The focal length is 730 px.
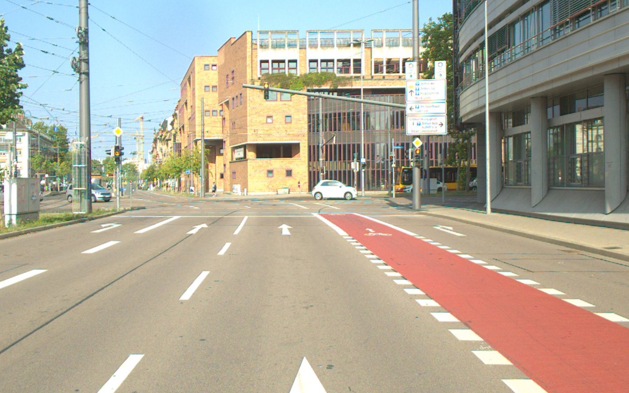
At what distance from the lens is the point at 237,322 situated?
26.7ft

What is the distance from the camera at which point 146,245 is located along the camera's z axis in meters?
17.3

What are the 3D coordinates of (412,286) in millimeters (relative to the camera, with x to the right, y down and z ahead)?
(1460, 1285, 11004)

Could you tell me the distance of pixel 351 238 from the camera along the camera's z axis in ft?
64.4

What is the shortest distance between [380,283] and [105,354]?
18.0 feet

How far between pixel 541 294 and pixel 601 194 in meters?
14.4

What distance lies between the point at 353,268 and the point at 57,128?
163 feet

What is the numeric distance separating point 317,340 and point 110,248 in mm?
10302

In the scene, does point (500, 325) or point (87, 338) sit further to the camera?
point (500, 325)

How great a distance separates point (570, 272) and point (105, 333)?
8.53 meters

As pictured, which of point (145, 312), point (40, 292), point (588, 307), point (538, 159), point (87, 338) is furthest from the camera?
point (538, 159)

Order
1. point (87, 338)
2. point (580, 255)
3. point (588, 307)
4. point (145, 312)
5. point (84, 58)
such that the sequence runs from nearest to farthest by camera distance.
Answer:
point (87, 338)
point (145, 312)
point (588, 307)
point (580, 255)
point (84, 58)

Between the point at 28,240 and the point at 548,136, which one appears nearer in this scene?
the point at 28,240

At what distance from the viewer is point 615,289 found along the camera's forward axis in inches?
425

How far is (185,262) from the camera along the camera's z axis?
13.9 metres

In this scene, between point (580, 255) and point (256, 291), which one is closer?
point (256, 291)

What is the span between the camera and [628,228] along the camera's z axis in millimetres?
20565

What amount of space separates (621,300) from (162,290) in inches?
247

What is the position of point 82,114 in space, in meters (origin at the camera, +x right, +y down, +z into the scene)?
(-9.65, -3.27, 30.37)

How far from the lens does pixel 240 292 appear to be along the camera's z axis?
10.2 meters

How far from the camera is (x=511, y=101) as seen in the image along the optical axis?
29.0 m

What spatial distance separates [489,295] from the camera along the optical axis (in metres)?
10.1

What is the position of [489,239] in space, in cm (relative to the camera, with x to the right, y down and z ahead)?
(474, 110, 2001)
